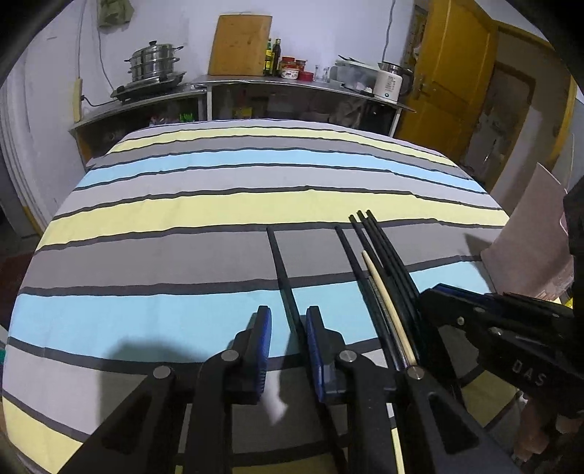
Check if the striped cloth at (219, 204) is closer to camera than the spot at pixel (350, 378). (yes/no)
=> No.
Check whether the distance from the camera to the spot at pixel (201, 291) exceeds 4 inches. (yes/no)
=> Yes.
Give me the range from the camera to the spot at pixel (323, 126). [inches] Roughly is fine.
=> 15 inches.
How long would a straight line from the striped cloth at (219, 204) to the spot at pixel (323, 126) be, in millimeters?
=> 307 millimeters.
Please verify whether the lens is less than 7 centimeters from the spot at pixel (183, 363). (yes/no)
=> No.
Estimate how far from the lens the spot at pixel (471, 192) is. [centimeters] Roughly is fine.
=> 32 centimeters.
